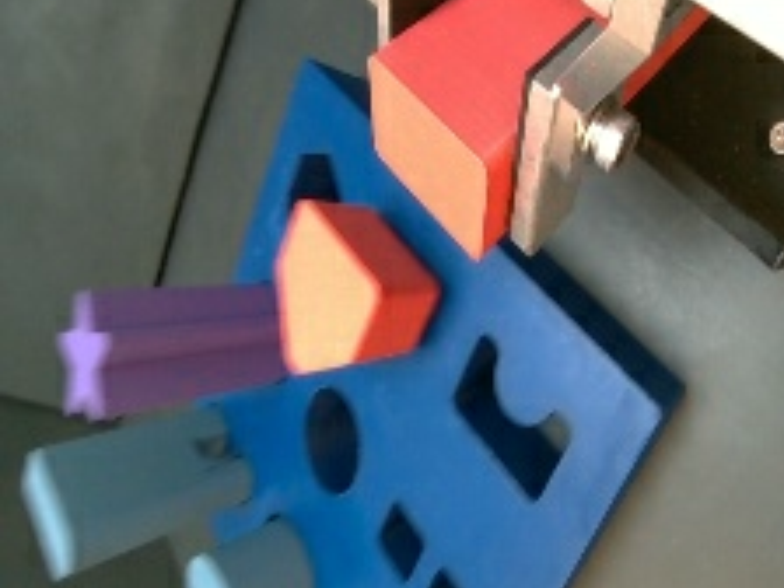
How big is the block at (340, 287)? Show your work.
Physical size ≈ 7.0 cm
Edges: (278, 287), (439, 287)
Size in the image = 439 − 278 = 161 px
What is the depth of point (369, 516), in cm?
27.9
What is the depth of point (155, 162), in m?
0.441
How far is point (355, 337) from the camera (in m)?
0.215
